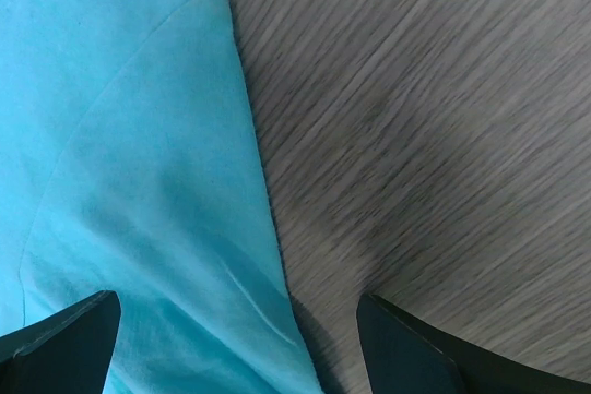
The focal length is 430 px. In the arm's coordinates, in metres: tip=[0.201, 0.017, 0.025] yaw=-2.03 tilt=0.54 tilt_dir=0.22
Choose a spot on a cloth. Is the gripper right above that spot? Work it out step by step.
Cloth: pixel (74, 156)
Going straight down, the gripper lands at: (244, 293)
Error right in the picture: about -0.070 m
Error up in the picture: about 0.043 m
Picture right, in the arm's axes = (cos(yaw), sin(yaw)) = (cos(-2.03), sin(-2.03)) = (-0.443, -0.896)
Picture up, in the arm's axes = (-sin(yaw), cos(yaw)) = (0.896, -0.443)
Move = error right * picture right + error up * picture up = -0.070 * (-0.443, -0.896) + 0.043 * (0.896, -0.443) = (0.070, 0.044) m
New position = tip + move = (0.201, 0.017) + (0.070, 0.044) = (0.271, 0.061) m
Length of the move = sqrt(0.070^2 + 0.044^2) = 0.083 m
Lined up (within 0.02 m)? 0.083 >= 0.02, so no
